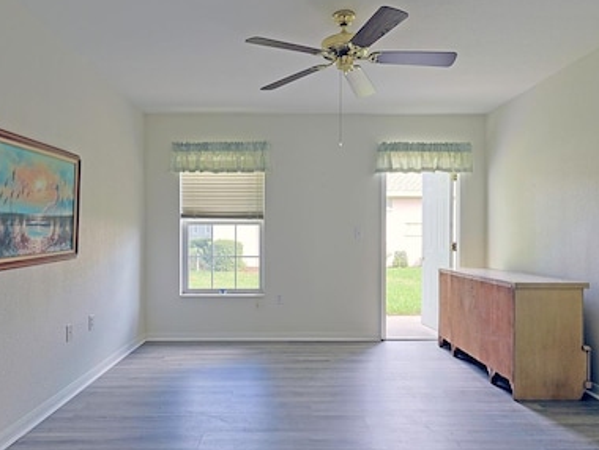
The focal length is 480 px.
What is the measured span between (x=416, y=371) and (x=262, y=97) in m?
2.88

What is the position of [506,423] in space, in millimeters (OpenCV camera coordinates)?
(1285, 1239, 2986)

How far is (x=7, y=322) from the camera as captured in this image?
261 centimetres

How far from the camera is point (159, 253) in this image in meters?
5.24

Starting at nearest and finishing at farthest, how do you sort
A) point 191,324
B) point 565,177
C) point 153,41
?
point 153,41 → point 565,177 → point 191,324

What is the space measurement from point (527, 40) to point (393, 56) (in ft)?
3.93

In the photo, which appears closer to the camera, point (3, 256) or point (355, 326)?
point (3, 256)

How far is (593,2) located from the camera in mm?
2823

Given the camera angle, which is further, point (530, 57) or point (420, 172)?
point (420, 172)

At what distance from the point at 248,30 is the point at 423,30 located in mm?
1117

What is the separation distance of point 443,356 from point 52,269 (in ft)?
11.6

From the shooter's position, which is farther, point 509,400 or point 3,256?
point 509,400

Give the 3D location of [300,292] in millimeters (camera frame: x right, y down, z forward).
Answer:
(3, 757, 5294)

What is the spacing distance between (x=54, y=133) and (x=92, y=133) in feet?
2.16

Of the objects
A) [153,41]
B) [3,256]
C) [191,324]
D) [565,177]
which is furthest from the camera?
[191,324]

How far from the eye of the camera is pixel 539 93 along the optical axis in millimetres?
4305

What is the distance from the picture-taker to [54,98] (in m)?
3.17

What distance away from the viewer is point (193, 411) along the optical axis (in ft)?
10.3

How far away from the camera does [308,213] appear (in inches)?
209

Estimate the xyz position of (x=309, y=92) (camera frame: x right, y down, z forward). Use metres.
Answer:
(0.09, -1.21, 4.46)

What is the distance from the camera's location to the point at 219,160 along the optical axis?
5.20 metres

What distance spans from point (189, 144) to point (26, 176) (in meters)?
2.58

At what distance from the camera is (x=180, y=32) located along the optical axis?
310 centimetres
